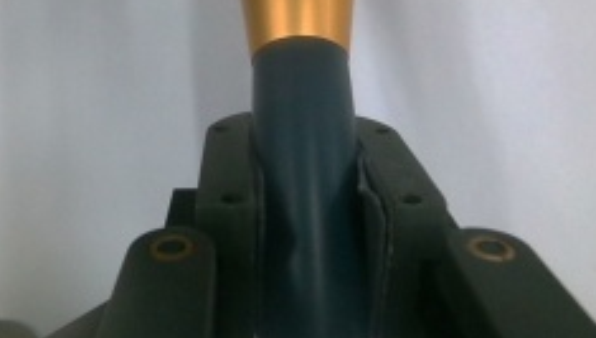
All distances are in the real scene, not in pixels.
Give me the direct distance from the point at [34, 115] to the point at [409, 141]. 11.8 centimeters
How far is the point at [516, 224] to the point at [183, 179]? 9.8 centimeters
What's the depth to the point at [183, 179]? 16.6 centimeters
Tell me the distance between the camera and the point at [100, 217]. 16.4 centimeters
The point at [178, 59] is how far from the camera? 17.3 centimeters
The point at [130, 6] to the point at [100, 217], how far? 6.9 centimeters
